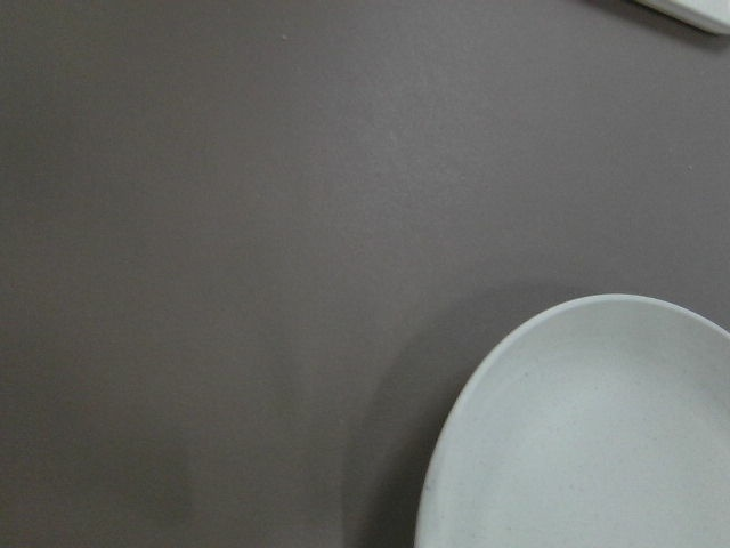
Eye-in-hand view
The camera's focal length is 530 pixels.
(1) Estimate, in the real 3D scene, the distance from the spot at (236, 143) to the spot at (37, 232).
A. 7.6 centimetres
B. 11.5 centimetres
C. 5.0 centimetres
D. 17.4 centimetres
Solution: A.
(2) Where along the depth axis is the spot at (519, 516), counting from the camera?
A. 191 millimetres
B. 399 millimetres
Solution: A.
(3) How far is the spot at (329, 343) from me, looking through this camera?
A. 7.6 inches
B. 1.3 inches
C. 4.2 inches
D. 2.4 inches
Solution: A.
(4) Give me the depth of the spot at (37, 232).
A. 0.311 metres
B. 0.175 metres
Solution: B.
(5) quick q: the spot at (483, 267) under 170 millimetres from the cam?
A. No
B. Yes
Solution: A.
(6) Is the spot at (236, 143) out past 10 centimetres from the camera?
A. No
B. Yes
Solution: B.
